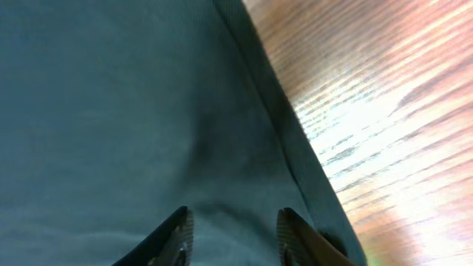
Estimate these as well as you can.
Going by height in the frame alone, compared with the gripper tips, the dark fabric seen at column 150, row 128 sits higher.
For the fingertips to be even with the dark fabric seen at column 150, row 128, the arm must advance 4 cm.
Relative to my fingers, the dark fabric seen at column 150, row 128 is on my left.
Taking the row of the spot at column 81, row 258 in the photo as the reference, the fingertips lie above it.
